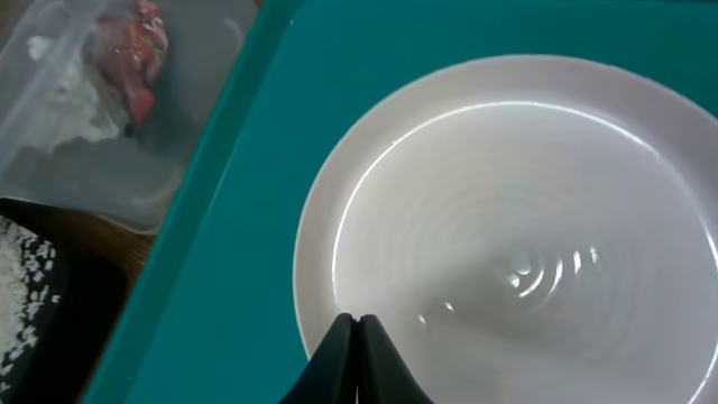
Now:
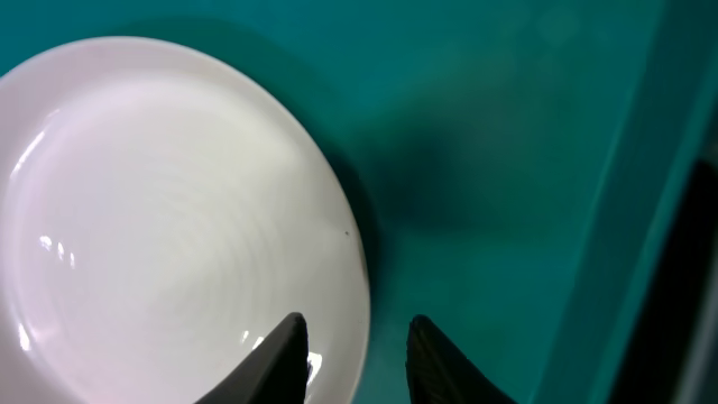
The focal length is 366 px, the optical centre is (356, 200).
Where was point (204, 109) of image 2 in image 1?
[388, 256]
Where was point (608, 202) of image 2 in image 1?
out of view
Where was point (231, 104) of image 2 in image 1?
[413, 255]
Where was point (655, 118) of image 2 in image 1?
out of view
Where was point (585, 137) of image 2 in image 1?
out of view
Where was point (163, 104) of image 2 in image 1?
[354, 248]
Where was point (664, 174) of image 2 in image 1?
out of view
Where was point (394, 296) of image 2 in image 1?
out of view
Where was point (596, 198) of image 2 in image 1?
out of view
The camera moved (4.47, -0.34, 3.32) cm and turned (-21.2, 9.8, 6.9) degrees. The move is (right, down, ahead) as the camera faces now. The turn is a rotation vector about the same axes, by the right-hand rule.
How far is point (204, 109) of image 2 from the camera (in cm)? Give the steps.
In image 1: (388, 256)
Lens distortion: small
Corrected for the turn = (388, 256) rotated by (21.2, -9.8, -6.9) degrees = (323, 118)
Parallax in x = 323 − 204 = 119 px
Pixels from centre = 323 − 356 = -33 px
Depth = (focal length × move right − pixels from centre × move ahead) / parallax = (366 × 4.47 − (-33) × 3.32) / 119 = (1636.02 − (-109.56)) / 119 = 1745.58 / 119 = 14.7 cm
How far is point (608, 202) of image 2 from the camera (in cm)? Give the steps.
In image 1: out of view, so can't triangulate
Estimated depth ≈ 12.6 cm
